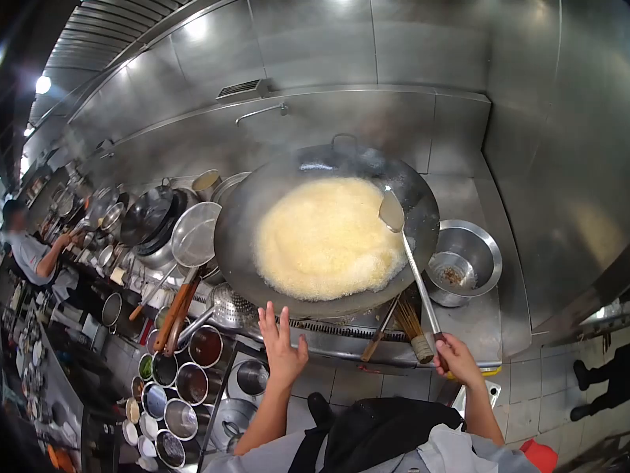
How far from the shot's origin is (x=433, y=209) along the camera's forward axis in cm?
67.4

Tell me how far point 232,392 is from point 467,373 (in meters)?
1.213

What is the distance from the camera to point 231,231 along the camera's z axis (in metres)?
0.726

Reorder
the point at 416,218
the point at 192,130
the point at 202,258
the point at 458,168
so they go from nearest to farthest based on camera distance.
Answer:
1. the point at 416,218
2. the point at 202,258
3. the point at 458,168
4. the point at 192,130

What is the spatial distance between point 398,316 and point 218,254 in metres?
0.616

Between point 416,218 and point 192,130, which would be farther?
point 192,130

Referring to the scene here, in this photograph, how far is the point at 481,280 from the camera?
0.727 metres

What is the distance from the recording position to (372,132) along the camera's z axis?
82.1 centimetres

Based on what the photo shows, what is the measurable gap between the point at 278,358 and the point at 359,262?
0.387 metres

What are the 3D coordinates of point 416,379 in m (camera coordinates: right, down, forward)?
(0.487, 0.718, 0.978)

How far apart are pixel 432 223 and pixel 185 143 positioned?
1.647 meters

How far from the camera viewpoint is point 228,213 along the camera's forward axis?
0.765m

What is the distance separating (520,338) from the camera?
48.9 centimetres

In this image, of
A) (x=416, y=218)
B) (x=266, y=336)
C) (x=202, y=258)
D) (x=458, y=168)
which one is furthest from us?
(x=458, y=168)

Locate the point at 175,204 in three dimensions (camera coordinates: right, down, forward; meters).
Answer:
(-0.791, -0.177, 1.201)

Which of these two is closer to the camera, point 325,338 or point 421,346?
point 421,346

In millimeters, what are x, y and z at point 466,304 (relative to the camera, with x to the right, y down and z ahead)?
(526, 242, 711)

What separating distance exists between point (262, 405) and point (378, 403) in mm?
255

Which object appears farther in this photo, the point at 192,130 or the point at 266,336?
the point at 192,130

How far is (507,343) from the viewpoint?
555 millimetres

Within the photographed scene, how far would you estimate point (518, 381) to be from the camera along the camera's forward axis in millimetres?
952

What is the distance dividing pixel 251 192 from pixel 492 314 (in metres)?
0.945

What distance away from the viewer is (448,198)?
1039 mm
